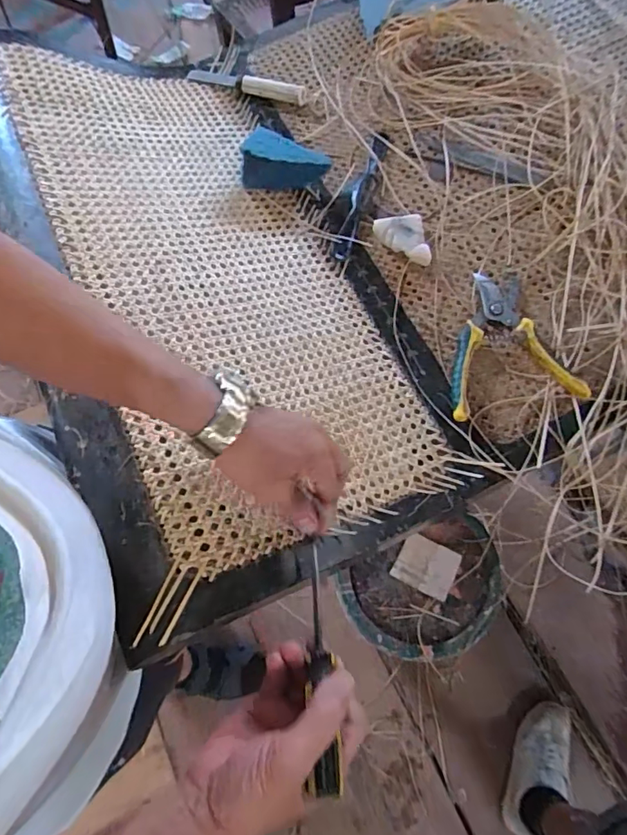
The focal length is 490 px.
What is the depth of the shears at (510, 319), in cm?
56.0
